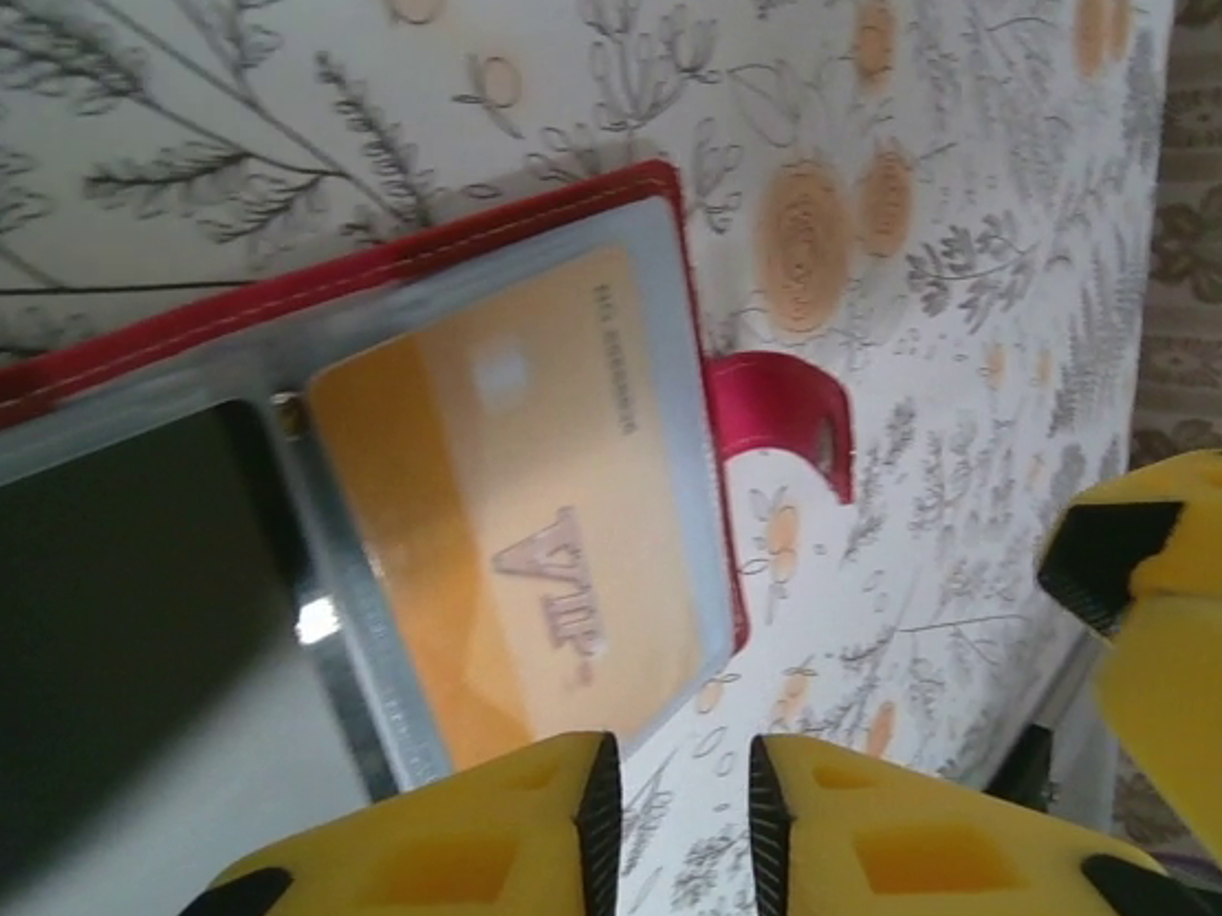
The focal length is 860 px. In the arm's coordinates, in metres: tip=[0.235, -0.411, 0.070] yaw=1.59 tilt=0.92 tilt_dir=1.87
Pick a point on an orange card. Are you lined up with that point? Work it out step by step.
Orange card: pixel (520, 525)
Where the gripper would land if lowered vertically: (444, 663)
Offset right in the picture: about 0.014 m
Offset up in the picture: about 0.017 m
Picture right, in the arm's axes = (cos(yaw), sin(yaw)) = (cos(1.59), sin(1.59)) = (-0.019, 1.000)
Picture up, in the arm's axes = (-sin(yaw), cos(yaw)) = (-1.000, -0.019)
Move = offset right * picture right + offset up * picture up = 0.014 * (-0.019, 1.000) + 0.017 * (-1.000, -0.019) = (-0.017, 0.014) m
Target = tip + move = (0.235, -0.411) + (-0.017, 0.014) = (0.218, -0.397) m
Length of the move = sqrt((-0.017)^2 + 0.014^2) = 0.022 m
Lined up (within 0.02 m)? 0.022 >= 0.02, so no
